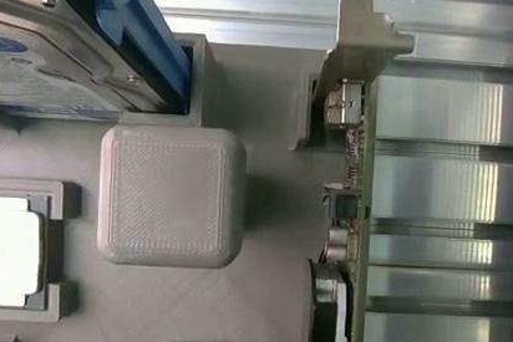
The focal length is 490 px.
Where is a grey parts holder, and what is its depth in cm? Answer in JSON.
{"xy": [172, 180], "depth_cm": 9.8}
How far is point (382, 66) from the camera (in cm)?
13.7
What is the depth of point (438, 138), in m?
0.247
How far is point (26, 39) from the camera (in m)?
0.117
